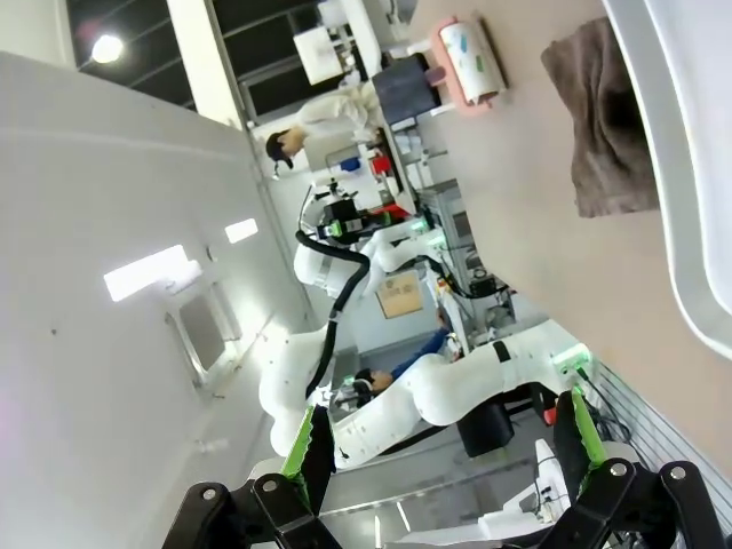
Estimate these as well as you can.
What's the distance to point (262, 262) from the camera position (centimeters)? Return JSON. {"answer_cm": 465.7}
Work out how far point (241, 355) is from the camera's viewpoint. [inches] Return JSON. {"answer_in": 136.1}
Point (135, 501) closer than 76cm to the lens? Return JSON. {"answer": false}
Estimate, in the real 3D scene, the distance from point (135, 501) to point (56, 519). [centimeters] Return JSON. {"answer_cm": 54.6}
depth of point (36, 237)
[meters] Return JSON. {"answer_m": 1.565}
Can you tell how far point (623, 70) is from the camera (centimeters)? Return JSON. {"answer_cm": 23.5}
